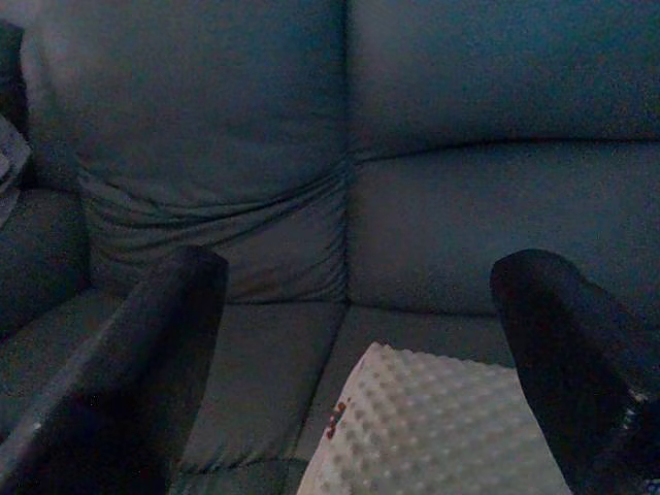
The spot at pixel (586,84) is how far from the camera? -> Approximately 55.0 centimeters
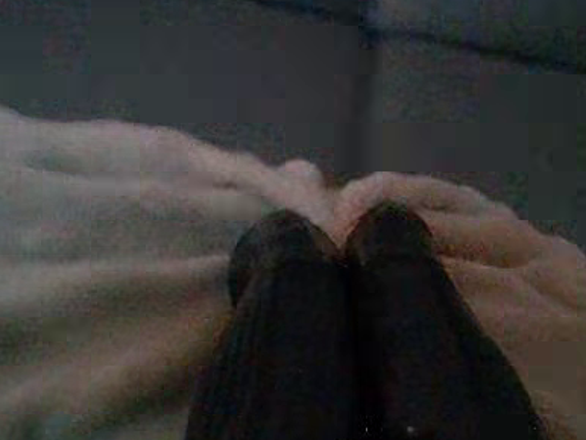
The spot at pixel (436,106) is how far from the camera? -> Approximately 50.3 centimeters
